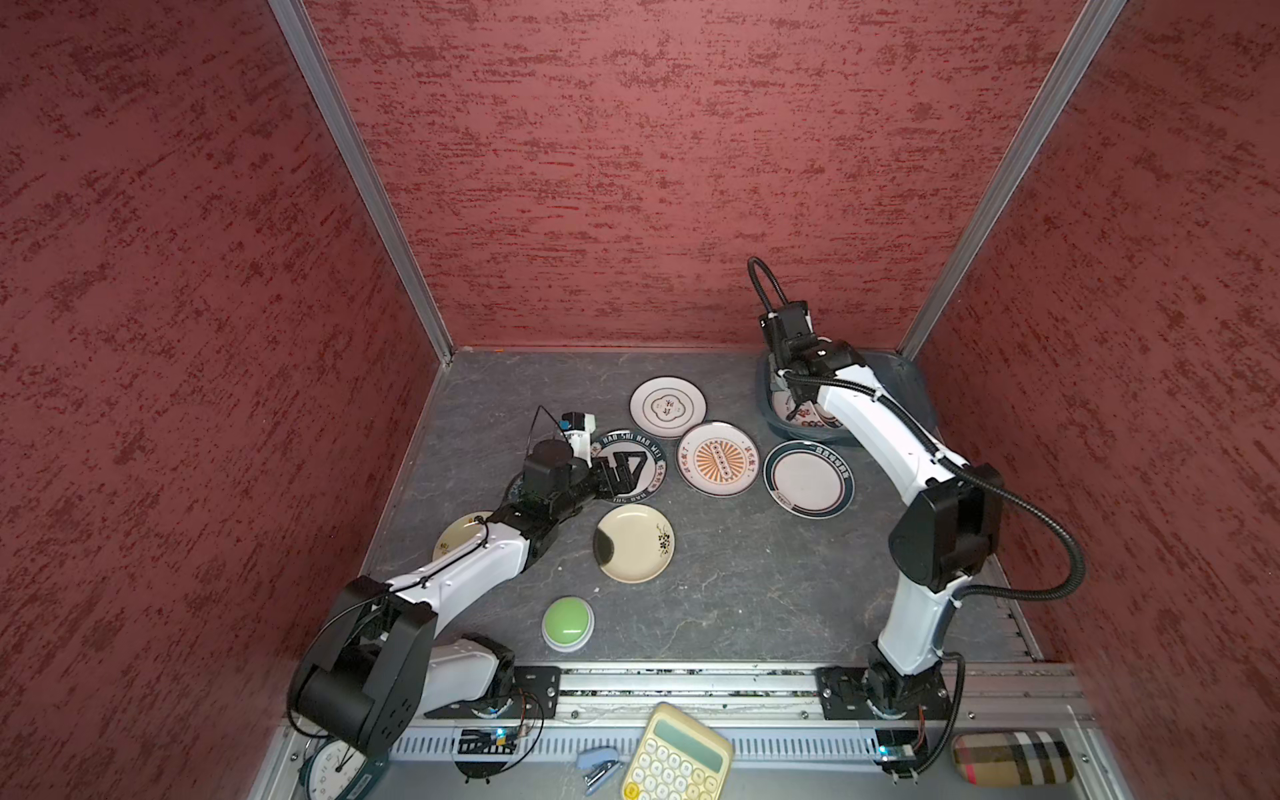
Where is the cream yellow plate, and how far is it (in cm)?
(645, 541), 91.7 cm
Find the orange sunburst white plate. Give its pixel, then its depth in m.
(713, 456), 1.036 m
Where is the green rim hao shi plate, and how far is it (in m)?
(651, 478), 0.998 m
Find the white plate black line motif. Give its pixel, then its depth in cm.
(667, 405), 112.7 cm
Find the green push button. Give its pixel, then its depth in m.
(568, 623), 0.801 m
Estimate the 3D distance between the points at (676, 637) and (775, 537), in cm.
26.7
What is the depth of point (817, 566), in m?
0.894
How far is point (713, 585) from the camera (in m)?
0.866
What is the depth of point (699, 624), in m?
0.825
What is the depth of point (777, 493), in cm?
97.3
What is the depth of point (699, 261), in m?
1.072
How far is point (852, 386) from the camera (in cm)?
58.2
